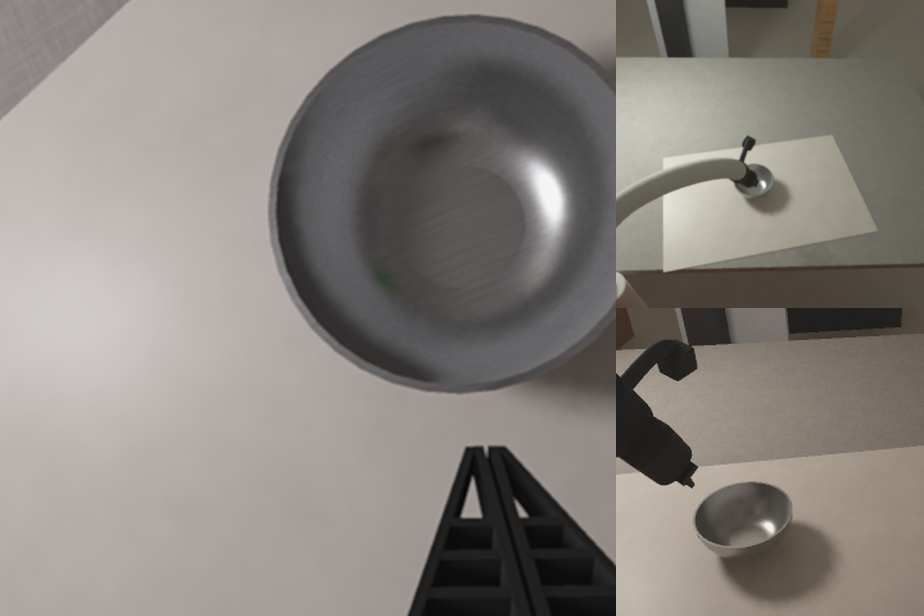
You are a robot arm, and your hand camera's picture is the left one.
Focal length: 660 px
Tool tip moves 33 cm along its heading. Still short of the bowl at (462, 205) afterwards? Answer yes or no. no
